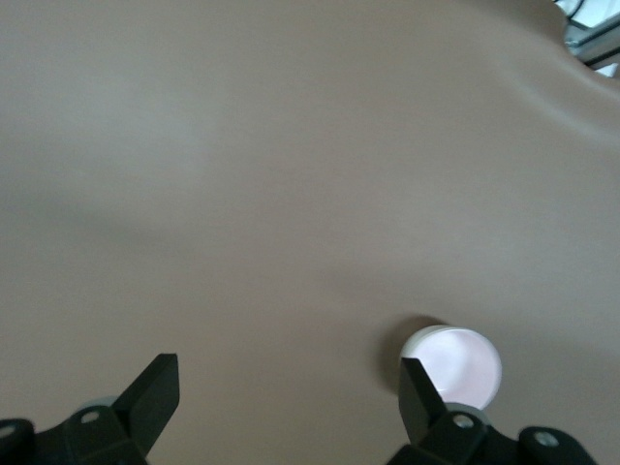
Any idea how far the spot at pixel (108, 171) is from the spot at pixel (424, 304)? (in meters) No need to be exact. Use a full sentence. The spot at pixel (108, 171) and the spot at pixel (424, 304) sit about 0.44m from each other.
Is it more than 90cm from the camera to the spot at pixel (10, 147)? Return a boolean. False
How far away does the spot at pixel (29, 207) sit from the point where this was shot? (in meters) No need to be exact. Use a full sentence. The spot at pixel (29, 207) appears at a camera distance of 0.46m.
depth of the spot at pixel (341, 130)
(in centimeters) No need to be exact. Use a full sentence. From the viewpoint of this photo, the spot at pixel (341, 130) is 48cm away.
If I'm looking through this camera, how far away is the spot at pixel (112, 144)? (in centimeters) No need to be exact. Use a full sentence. From the lens, the spot at pixel (112, 144) is about 46cm away.
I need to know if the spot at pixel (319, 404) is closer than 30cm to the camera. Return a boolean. False
